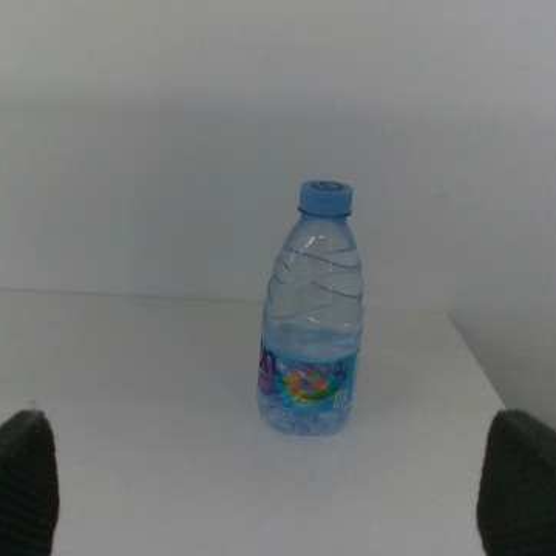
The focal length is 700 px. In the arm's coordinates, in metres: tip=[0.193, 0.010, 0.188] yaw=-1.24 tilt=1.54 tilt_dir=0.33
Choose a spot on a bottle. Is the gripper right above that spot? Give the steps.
Bottle: pixel (314, 306)
Going straight down, the gripper lands: below the image
Gap right in the image: about 0.053 m
Gap up in the image: about 0.298 m
Image right, in the arm's axes = (cos(yaw), sin(yaw)) = (cos(-1.24), sin(-1.24)) = (0.325, -0.946)
Image up, in the arm's axes = (-sin(yaw), cos(yaw)) = (0.946, 0.325)
Move = gap right * image right + gap up * image up = 0.053 * (0.325, -0.946) + 0.298 * (0.946, 0.325) = (0.299, 0.047) m
New position = tip + move = (0.193, 0.010) + (0.299, 0.047) = (0.492, 0.057) m
Distance to move = sqrt(0.299^2 + 0.047^2) = 0.303 m
Lined up (within 0.02 m)? 0.303 >= 0.02, so no
